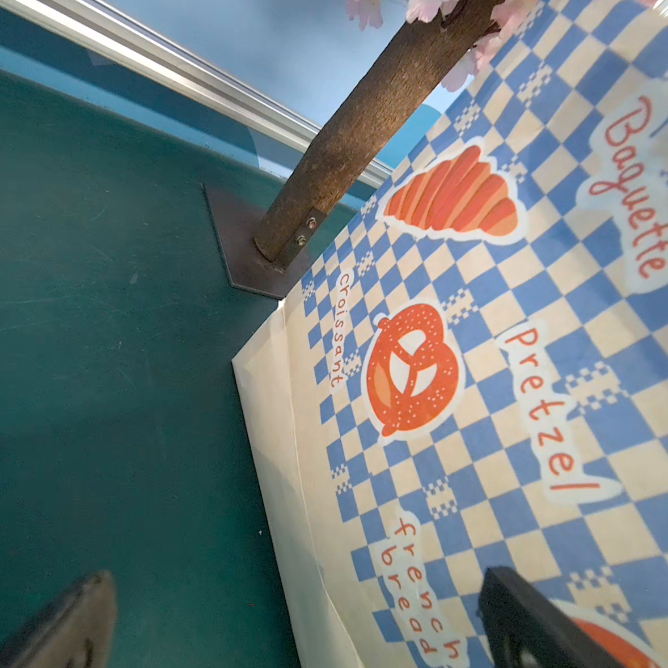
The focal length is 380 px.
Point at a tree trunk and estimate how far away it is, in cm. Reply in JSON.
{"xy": [426, 47], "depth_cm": 28.7}
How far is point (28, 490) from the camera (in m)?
0.186
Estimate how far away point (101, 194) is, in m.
0.316
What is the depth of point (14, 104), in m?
0.311
